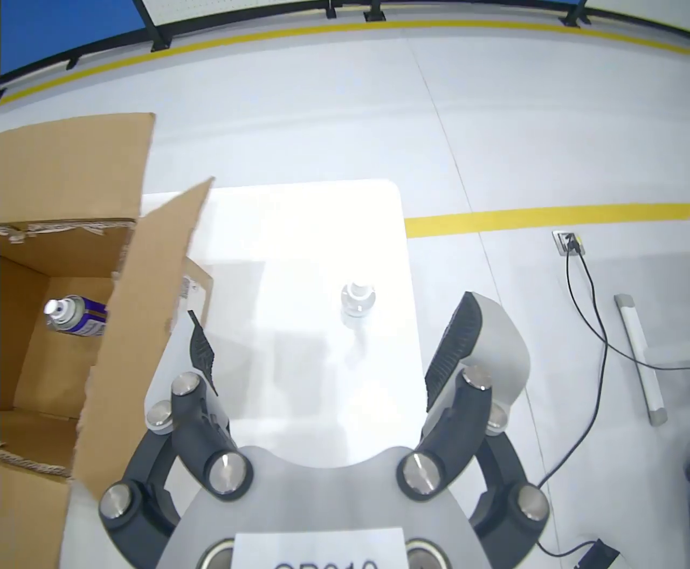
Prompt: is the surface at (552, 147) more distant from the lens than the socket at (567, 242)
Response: yes

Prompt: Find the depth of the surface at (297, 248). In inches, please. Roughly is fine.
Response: 16 in

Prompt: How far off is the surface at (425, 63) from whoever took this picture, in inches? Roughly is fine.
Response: 60 in

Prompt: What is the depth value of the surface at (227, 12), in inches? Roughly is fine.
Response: 61 in

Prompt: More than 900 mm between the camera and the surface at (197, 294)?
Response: no

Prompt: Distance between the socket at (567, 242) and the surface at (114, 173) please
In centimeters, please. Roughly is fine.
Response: 143 cm

